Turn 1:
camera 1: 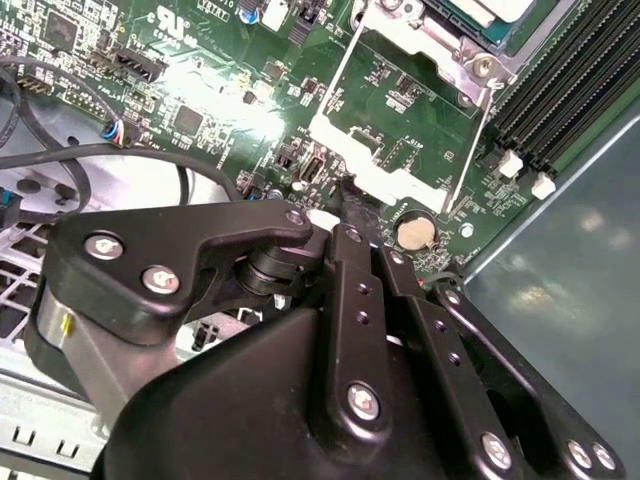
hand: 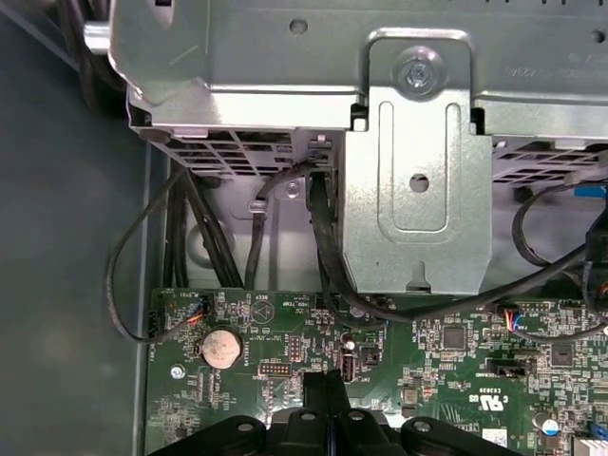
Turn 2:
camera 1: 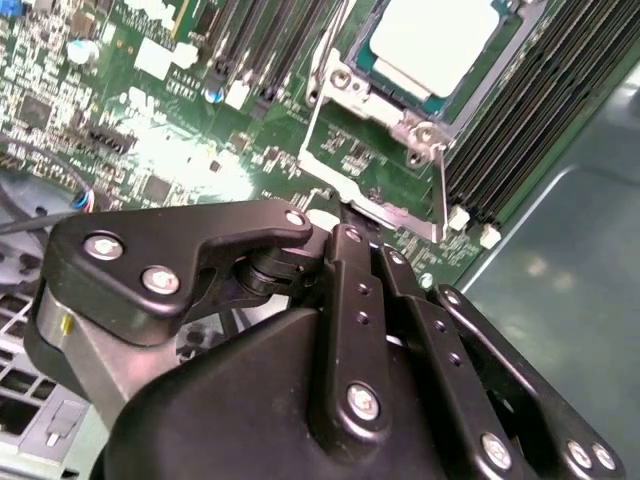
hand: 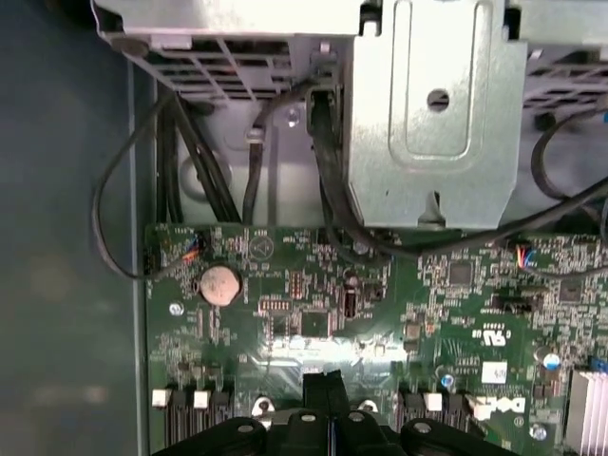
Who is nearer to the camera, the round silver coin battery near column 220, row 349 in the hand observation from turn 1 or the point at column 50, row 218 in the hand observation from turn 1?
The point at column 50, row 218 in the hand observation from turn 1
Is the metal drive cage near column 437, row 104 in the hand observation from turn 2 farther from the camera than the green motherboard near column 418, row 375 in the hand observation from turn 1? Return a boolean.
False
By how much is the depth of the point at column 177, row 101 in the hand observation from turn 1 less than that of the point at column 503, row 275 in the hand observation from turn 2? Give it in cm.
6.8 centimeters
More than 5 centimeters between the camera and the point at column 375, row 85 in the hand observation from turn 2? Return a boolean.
True
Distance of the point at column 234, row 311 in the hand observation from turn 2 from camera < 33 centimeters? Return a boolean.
True
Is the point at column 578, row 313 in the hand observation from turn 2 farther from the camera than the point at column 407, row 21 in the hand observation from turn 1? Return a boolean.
True
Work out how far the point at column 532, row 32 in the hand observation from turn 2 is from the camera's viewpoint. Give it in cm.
Roughly 10.4 centimeters
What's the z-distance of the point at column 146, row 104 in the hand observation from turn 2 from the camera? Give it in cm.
Roughly 18.6 centimeters
